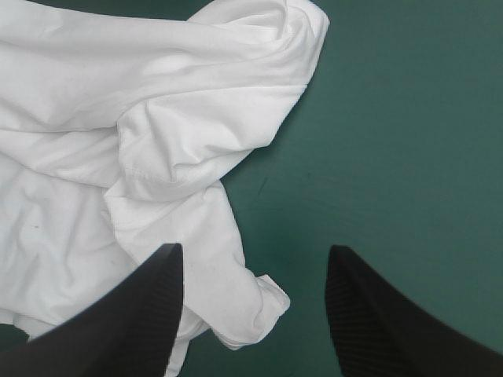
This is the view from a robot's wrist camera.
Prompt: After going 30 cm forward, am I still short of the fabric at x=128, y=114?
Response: no

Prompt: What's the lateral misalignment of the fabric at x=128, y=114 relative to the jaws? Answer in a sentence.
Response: With respect to the gripper tips, the lateral displacement of the fabric at x=128, y=114 is 9.5 cm left.

